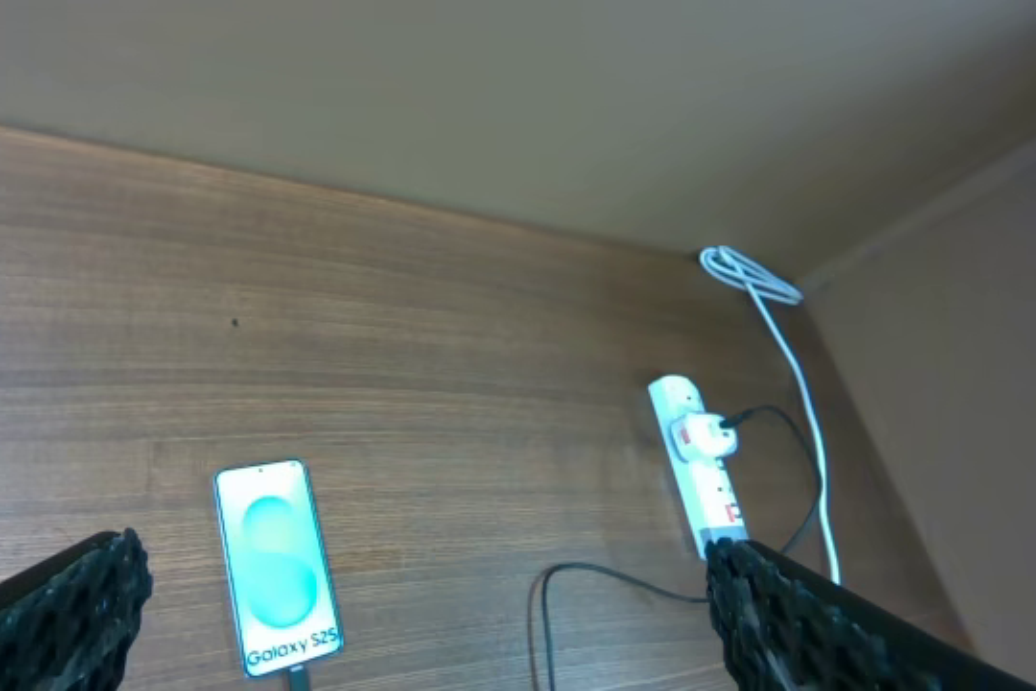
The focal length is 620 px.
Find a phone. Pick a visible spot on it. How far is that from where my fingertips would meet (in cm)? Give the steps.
Where the fingertips would meet: at (430, 567), depth ≈ 9.5 cm
Phone: at (288, 622), depth ≈ 43.2 cm
Forward = object depth − fingertip depth = 43.2 − 9.5 = 33.7 cm
Right of the fingertips ≈ -10.2 cm
Down from the fingertips ≈ 15.8 cm
Total distance = √(forward² + right² + down²) = √(33.7² + (-10.2)² + 15.8²) = 38.6 cm
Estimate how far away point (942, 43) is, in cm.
60.0
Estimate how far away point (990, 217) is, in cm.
77.1
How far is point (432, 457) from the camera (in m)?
0.551
